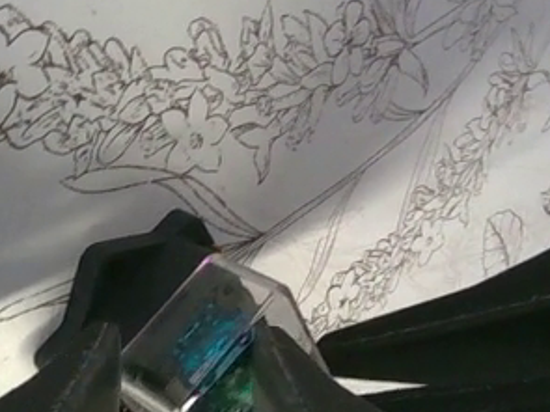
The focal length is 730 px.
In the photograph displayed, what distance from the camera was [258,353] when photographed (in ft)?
0.47

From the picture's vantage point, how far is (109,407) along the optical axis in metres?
0.14

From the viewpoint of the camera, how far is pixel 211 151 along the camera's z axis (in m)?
0.19

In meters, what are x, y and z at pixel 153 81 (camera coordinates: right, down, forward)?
(-0.028, -0.028, 0.166)

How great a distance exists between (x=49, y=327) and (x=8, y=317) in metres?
0.01

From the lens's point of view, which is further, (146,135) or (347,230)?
(347,230)

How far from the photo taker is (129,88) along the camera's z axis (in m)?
0.16

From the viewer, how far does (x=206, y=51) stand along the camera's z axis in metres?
0.18

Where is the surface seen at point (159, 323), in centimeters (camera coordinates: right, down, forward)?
(-2.5, 2.6, 15.8)

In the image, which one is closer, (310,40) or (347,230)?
(310,40)

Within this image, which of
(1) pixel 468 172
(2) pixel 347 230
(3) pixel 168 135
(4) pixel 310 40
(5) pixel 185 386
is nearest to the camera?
(5) pixel 185 386

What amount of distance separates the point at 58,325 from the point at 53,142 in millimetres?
43

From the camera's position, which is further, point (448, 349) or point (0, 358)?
point (448, 349)

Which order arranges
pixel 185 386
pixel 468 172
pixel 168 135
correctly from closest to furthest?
1. pixel 185 386
2. pixel 168 135
3. pixel 468 172

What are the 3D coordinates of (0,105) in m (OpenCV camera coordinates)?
(-0.054, -0.020, 0.139)

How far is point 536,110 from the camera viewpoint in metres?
0.32

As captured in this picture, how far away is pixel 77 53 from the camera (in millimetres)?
150

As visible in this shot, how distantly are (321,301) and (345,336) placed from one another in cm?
6.1

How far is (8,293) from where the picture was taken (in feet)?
0.49

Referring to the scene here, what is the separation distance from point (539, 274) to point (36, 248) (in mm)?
110

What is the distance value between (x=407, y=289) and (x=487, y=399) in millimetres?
125

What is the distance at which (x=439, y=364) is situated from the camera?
181 mm

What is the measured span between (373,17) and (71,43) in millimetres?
103
